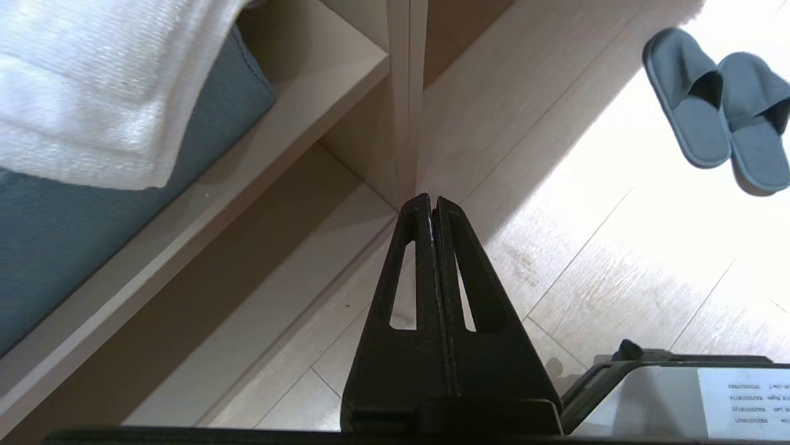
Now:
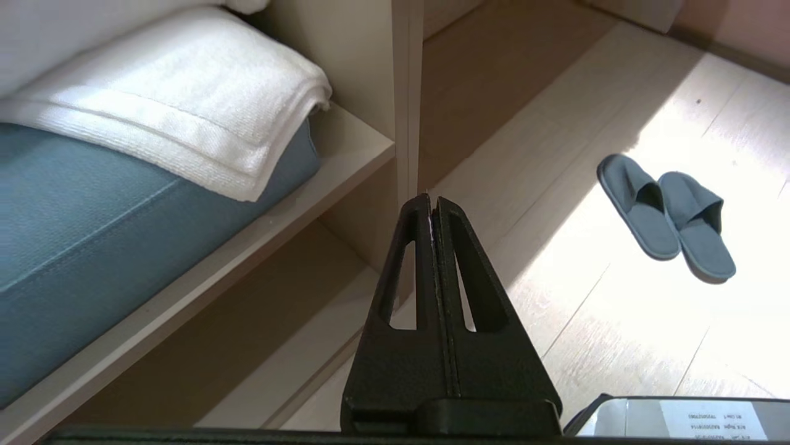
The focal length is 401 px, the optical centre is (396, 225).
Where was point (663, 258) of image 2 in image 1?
[706, 166]
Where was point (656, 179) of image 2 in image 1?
[718, 63]
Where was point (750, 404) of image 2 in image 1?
out of view
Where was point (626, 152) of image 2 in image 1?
[684, 24]
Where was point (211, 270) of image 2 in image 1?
[126, 274]
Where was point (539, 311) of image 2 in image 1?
[555, 230]
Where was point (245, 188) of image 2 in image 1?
[137, 175]
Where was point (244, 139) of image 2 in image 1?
[110, 93]
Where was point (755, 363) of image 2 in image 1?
[785, 286]
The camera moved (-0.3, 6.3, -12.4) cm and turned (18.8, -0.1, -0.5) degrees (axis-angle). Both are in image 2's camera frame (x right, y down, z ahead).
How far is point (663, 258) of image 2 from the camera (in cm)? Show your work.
Match in image 1: (706, 166)
Lens distortion: small
With the camera's turn undone = (706, 166) rotated by (-18.8, 0.1, 0.5) degrees = (709, 302)
Parallax in x = 709 - 663 = 46 px
Pixels from centre = 709 - 396 = 313 px
Depth = (focal length * move right - pixels from centre * move ahead) / parallax = (401 * (-0.3) - 313 * (-12.4)) / 46 = (-120.3 - (-3881.2)) / 46 = 3760.9 / 46 = 81.8 cm
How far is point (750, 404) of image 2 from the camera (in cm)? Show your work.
Match in image 1: out of view, so can't triangulate
Estimated depth: about 43.7 cm
